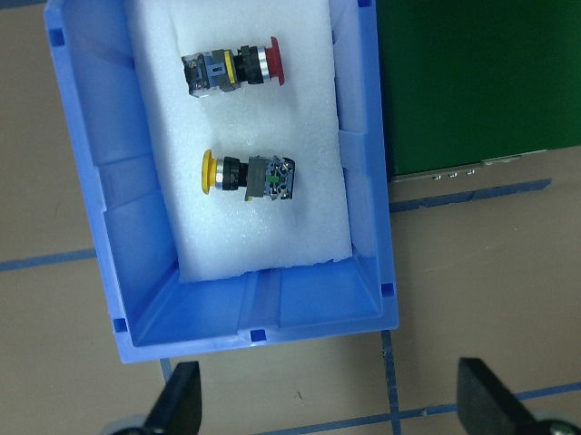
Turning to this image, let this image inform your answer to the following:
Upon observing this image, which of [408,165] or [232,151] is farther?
[232,151]

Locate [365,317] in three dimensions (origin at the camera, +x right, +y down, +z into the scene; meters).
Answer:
(0.050, 0.072, 0.299)

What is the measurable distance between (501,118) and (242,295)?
259 mm

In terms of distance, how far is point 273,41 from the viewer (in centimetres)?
34.0

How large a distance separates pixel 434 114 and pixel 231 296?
226 millimetres

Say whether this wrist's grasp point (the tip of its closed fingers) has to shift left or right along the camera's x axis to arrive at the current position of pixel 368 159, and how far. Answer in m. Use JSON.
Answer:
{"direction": "right", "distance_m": 0.037}

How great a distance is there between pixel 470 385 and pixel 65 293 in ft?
1.38

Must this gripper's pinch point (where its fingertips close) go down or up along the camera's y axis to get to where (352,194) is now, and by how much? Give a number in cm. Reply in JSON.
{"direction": "up", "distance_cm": 7.7}

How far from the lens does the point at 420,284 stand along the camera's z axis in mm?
442

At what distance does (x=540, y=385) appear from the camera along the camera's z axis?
18.58 inches

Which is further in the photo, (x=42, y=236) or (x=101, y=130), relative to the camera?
(x=42, y=236)

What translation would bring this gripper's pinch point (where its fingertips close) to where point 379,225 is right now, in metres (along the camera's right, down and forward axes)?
(0.047, -0.053, 0.128)

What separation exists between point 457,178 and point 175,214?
10.93 inches

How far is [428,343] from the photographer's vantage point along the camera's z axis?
1.498ft

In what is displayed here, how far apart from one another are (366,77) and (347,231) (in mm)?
165

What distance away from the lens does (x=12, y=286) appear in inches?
16.92

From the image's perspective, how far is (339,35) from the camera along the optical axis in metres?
0.33

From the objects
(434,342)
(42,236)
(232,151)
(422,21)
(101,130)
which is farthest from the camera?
(434,342)

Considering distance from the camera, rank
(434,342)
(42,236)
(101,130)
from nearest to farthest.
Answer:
(101,130) < (42,236) < (434,342)

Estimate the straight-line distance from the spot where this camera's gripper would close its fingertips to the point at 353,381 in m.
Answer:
0.33

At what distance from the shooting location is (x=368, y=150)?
10.94 inches

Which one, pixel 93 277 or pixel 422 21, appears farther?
pixel 93 277

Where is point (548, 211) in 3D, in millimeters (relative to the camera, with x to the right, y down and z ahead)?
(261, -5, 431)

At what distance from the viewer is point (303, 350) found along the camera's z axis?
0.46 metres

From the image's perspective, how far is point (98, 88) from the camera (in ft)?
0.96

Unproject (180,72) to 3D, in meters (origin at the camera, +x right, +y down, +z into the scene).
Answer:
(-0.099, -0.126, 0.365)

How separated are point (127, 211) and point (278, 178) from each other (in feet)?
0.41
